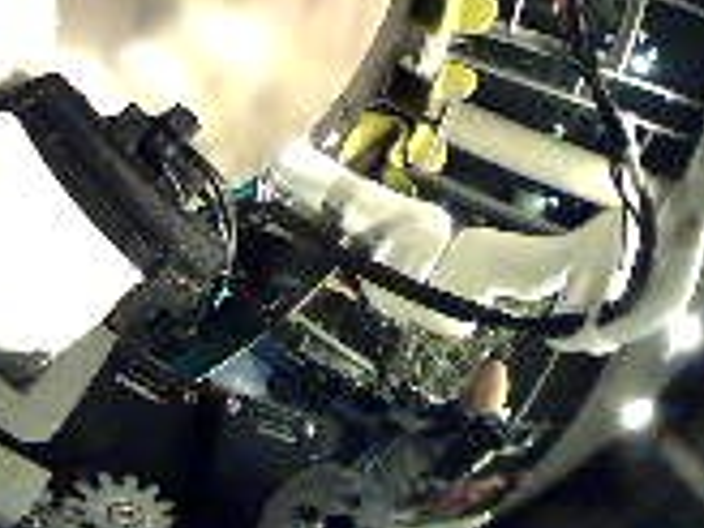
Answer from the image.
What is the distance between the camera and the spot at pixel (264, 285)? Roughly 57.5 cm.
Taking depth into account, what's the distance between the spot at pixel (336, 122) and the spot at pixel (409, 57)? Roughly 151.7 cm.
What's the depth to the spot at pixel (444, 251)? Roughly 54.7 cm.
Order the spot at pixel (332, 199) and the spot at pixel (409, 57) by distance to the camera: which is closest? The spot at pixel (332, 199).
